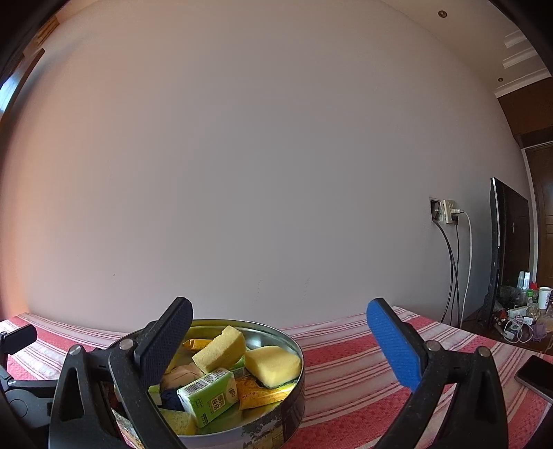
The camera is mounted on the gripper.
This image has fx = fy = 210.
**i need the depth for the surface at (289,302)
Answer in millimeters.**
454 mm

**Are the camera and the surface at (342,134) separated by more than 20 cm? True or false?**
true

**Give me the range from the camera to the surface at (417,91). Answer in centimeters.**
57.5 cm

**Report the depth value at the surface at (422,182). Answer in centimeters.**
57.4 cm

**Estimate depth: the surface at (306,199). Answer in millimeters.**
462 mm

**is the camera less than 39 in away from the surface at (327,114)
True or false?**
true

